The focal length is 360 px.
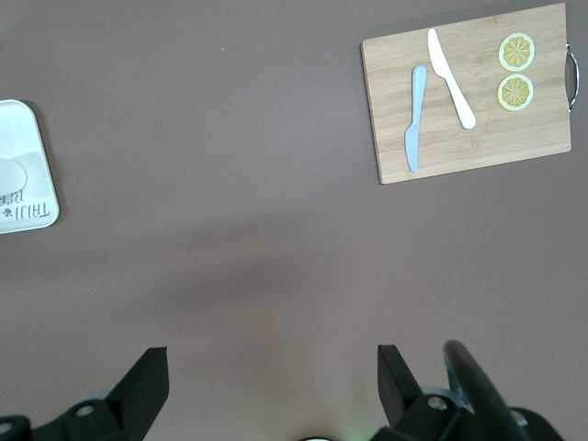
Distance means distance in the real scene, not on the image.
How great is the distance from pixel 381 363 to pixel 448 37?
601mm

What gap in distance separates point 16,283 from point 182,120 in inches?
17.08

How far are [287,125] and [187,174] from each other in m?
0.192

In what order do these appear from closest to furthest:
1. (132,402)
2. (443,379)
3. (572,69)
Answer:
(132,402) → (572,69) → (443,379)

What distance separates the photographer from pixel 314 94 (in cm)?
60.0

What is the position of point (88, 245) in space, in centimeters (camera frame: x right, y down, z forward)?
(-37.7, 4.3, 64.1)

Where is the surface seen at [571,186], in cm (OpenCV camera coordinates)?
(48.8, -6.4, 62.5)

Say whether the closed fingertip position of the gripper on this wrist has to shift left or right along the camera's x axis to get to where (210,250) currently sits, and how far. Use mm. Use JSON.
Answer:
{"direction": "left", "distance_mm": 143}

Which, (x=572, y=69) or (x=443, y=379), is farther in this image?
(x=443, y=379)

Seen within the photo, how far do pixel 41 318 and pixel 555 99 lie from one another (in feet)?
3.264

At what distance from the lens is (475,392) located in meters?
0.112

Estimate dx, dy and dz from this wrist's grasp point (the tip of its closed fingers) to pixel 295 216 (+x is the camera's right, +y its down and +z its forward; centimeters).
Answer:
(0.9, -7.0, 46.9)

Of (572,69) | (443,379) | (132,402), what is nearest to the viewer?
(132,402)

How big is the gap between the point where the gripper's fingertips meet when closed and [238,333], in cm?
53.5

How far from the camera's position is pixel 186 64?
1.942ft

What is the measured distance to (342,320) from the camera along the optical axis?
66.5 centimetres

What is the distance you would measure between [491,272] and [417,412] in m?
0.640

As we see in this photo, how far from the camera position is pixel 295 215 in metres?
0.633

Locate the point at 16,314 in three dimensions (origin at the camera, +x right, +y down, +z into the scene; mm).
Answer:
(-524, 174, 661)

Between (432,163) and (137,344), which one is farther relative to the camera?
(137,344)

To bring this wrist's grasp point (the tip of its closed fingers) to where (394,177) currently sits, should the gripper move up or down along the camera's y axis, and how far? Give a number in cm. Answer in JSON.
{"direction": "up", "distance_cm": 13.6}

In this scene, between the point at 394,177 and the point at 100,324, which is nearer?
the point at 394,177

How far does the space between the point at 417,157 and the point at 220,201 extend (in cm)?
34.8

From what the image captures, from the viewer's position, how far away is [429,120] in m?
0.595

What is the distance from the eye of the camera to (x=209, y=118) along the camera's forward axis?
0.606m

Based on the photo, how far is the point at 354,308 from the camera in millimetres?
661

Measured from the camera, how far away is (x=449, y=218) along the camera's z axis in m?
0.634
